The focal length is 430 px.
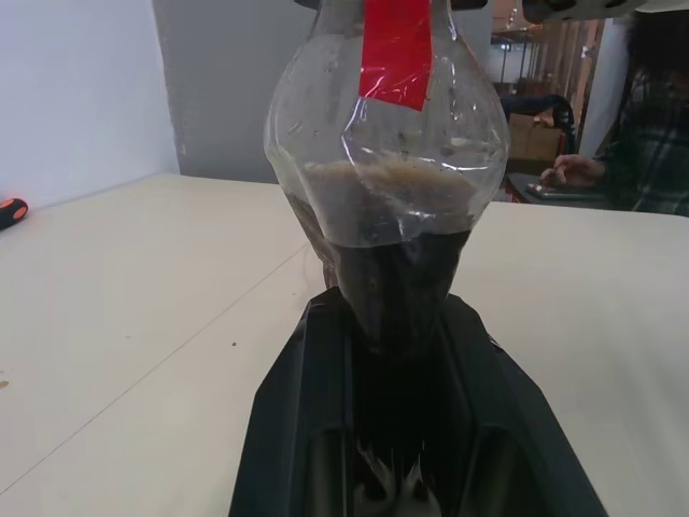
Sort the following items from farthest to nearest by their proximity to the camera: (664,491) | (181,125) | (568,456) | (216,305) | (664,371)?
(181,125)
(216,305)
(664,371)
(664,491)
(568,456)

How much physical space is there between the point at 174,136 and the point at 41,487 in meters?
0.711

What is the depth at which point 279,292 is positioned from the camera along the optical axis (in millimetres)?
344

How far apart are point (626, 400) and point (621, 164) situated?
890mm

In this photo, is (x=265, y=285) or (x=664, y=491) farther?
(x=265, y=285)

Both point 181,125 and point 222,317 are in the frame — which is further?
point 181,125

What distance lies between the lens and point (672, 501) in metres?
0.173

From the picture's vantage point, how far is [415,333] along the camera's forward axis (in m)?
0.067

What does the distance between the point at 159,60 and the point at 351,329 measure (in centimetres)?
81.2

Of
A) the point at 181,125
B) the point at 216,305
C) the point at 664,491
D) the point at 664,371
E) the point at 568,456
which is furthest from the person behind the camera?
the point at 181,125

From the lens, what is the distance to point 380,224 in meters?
0.061

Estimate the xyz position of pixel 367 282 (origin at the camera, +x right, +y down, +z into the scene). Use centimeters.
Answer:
(0.4, 0.3, 6.4)

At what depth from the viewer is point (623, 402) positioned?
224 millimetres

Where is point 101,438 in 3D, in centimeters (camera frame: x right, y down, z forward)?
(-11.9, 8.6, 20.7)

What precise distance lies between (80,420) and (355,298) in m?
0.219

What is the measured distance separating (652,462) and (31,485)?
27.6 centimetres

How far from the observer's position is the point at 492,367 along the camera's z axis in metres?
0.065

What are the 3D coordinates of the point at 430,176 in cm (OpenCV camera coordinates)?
(1.3, -1.3, 6.2)

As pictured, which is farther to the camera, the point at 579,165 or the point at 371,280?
the point at 579,165

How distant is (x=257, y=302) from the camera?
331 mm

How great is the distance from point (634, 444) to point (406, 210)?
21.1 centimetres

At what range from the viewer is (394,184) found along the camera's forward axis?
0.200 ft

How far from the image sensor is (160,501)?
176 millimetres
